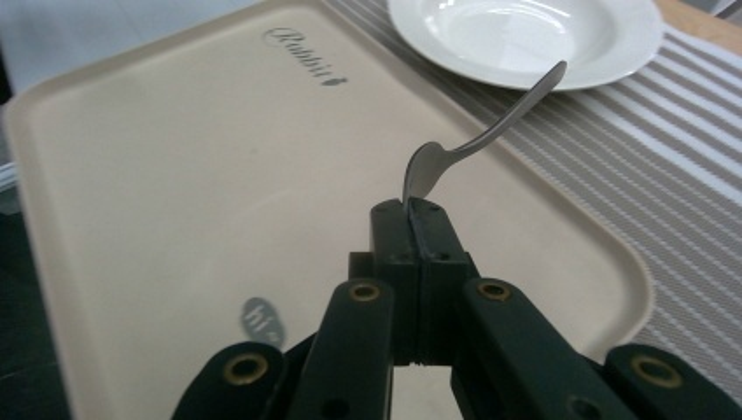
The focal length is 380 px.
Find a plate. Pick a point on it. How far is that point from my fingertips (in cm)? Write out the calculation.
Where the fingertips would meet: pixel (400, 231), depth ≈ 11.2 cm
Plate: pixel (525, 34), depth ≈ 32.3 cm
Ahead = object depth − fingertip depth = 32.3 − 11.2 = 21.1 cm
Right of the fingertips ≈ 12.4 cm
Down from the fingertips ≈ -15.6 cm
Straight-line distance = √(ahead² + right² + down²) = √(21.1² + 12.4² + (-15.6)²) = 29.0 cm
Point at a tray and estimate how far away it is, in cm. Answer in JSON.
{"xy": [175, 191], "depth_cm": 24.5}
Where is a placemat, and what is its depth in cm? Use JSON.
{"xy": [646, 175], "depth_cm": 24.8}
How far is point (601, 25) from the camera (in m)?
0.311
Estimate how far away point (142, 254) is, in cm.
22.0
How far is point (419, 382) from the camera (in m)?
0.181
